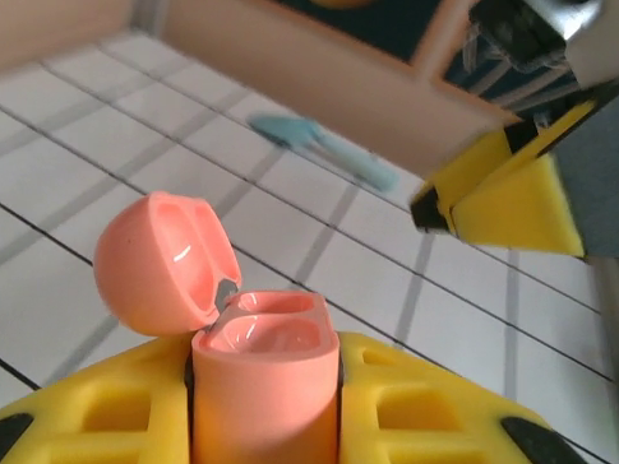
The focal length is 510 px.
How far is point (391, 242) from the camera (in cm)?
54.1
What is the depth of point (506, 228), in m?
0.175
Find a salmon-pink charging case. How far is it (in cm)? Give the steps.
Pixel: (164, 255)
Edge pixels: (133, 204), (195, 329)
Span in pixels = sqrt((195 - 133)**2 + (329 - 204)**2) = 140 px
Real span ~ 2.0 cm
Distance from the camera = focal length * real span / span in pixels = 510 * 2.0 / 140 = 7.3 cm
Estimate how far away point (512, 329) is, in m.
0.490
